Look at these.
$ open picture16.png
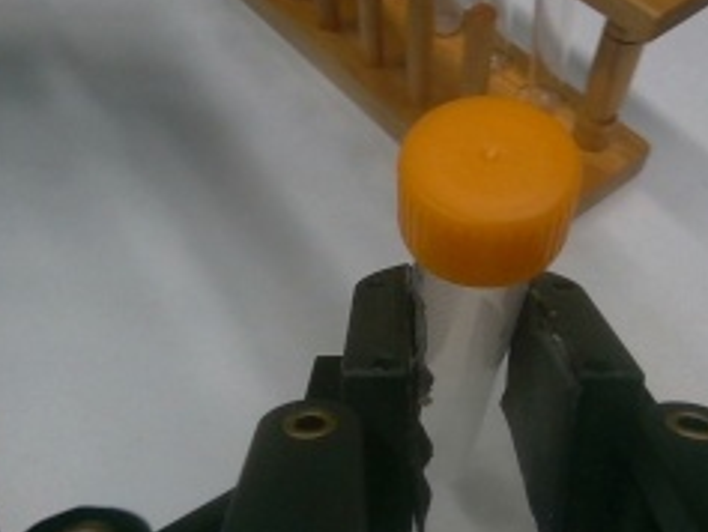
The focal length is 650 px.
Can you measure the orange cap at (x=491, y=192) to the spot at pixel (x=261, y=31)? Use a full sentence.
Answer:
The direct distance between the orange cap at (x=491, y=192) and the spot at pixel (x=261, y=31) works out to 283 millimeters.
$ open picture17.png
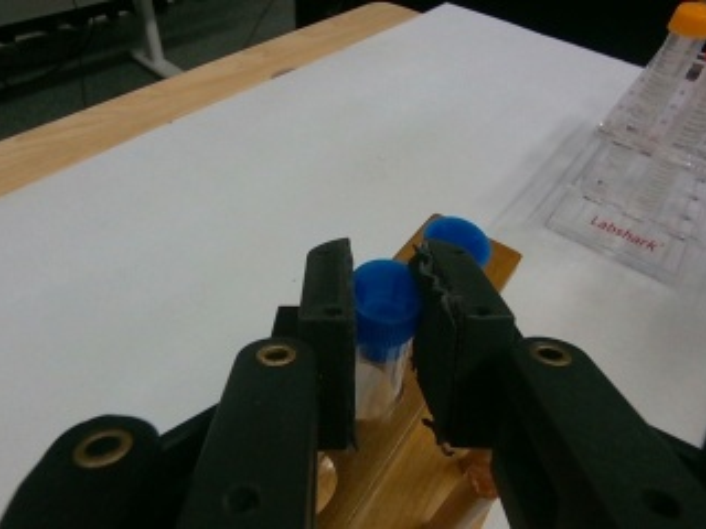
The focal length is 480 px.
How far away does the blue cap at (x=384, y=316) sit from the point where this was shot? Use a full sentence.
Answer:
In camera coordinates, the blue cap at (x=384, y=316) has a depth of 89 millimeters.
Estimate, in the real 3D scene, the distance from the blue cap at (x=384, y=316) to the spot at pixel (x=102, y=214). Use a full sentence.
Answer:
The blue cap at (x=384, y=316) and the spot at pixel (x=102, y=214) sit about 255 millimeters from each other.
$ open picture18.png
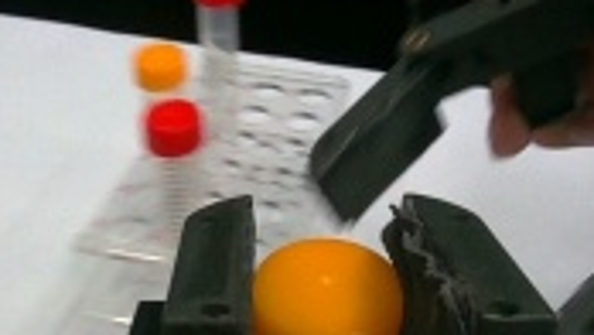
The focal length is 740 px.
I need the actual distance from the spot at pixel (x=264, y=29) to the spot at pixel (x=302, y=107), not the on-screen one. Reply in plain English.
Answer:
Straight-line distance, the spot at pixel (x=264, y=29) to the spot at pixel (x=302, y=107): 699 millimeters.
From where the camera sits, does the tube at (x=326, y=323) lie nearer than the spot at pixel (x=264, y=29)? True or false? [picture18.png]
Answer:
True
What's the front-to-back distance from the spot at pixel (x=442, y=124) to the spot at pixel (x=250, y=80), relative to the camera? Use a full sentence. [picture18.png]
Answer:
The extra depth of the spot at pixel (x=250, y=80) over the spot at pixel (x=442, y=124) is 180 millimeters.
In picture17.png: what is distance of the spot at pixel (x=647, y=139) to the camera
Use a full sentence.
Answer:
The camera sees the spot at pixel (x=647, y=139) at a depth of 258 millimeters.
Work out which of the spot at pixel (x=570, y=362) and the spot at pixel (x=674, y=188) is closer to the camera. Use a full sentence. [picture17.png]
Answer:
The nearer to the camera, of the spot at pixel (x=570, y=362) and the spot at pixel (x=674, y=188), is the spot at pixel (x=570, y=362).
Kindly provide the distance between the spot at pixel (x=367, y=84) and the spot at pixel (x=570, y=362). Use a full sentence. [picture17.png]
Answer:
The 3D distance between the spot at pixel (x=367, y=84) and the spot at pixel (x=570, y=362) comes to 396 millimeters.
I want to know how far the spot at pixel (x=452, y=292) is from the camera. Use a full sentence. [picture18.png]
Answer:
Measured from the camera, the spot at pixel (x=452, y=292) is 77 millimeters away.
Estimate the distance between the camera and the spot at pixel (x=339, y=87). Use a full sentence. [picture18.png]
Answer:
The photo places the spot at pixel (x=339, y=87) at a depth of 386 millimeters.
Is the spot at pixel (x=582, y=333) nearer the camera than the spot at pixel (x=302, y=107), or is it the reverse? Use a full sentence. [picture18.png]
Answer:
Measured from the camera, the closer of the spot at pixel (x=582, y=333) and the spot at pixel (x=302, y=107) is the spot at pixel (x=582, y=333).
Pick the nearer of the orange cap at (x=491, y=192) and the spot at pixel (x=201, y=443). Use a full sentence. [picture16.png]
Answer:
For the orange cap at (x=491, y=192) versus the spot at pixel (x=201, y=443), closer to the camera is the orange cap at (x=491, y=192).
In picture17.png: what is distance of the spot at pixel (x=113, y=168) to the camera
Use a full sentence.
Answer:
Measured from the camera, the spot at pixel (x=113, y=168) is 316 millimeters away.
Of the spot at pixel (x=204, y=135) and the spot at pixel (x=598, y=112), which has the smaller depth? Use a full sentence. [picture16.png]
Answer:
Comparing the spot at pixel (x=204, y=135) with the spot at pixel (x=598, y=112), the nearer to the camera is the spot at pixel (x=598, y=112).
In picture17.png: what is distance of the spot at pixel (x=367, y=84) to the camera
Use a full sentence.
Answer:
The photo places the spot at pixel (x=367, y=84) at a depth of 425 millimeters.
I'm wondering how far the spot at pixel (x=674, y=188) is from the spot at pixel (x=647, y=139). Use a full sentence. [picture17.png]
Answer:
The spot at pixel (x=647, y=139) and the spot at pixel (x=674, y=188) are 32 millimeters apart.
